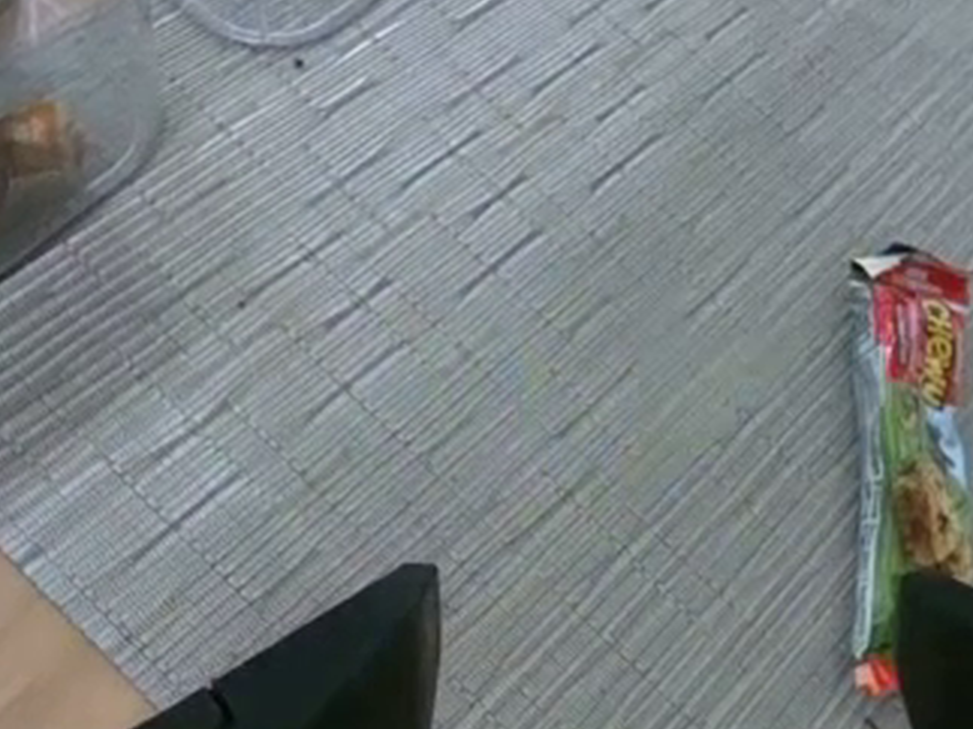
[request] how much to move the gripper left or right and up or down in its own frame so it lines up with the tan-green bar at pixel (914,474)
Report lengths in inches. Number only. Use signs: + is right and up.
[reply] [+3.2, -1.9]
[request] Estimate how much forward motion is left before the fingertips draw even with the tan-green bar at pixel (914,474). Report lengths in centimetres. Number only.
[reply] 17.0
